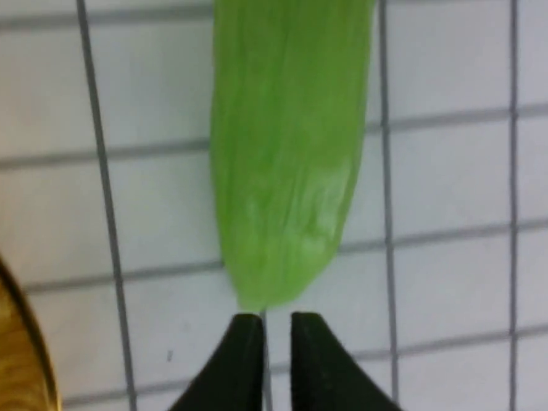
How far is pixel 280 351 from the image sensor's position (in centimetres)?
21.2

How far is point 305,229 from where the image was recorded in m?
0.195

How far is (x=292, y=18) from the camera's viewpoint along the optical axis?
0.180 metres

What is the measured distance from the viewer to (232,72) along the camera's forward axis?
0.183 metres

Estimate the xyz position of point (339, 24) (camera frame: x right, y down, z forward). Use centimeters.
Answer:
(2.1, -5.9, 18.5)

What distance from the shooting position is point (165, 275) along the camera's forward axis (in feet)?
0.651

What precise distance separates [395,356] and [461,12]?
131mm

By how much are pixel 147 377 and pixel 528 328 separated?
153 millimetres

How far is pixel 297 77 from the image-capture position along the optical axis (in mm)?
183

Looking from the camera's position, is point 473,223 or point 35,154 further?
point 473,223

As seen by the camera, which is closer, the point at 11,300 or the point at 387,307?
the point at 11,300

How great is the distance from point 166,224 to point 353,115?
7.5 centimetres

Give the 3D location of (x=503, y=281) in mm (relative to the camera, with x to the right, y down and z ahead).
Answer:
(91, 30, 226)

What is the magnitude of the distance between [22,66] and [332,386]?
0.489ft

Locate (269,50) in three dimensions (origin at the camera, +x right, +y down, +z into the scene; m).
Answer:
(-0.001, -0.050, 0.181)

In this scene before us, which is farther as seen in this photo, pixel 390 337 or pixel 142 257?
pixel 390 337

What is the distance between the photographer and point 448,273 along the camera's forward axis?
0.221m

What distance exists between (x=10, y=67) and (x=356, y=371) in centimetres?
15.0

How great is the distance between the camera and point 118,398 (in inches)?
7.92

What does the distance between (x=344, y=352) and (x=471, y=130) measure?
143 mm

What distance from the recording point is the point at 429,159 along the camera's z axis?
212 millimetres
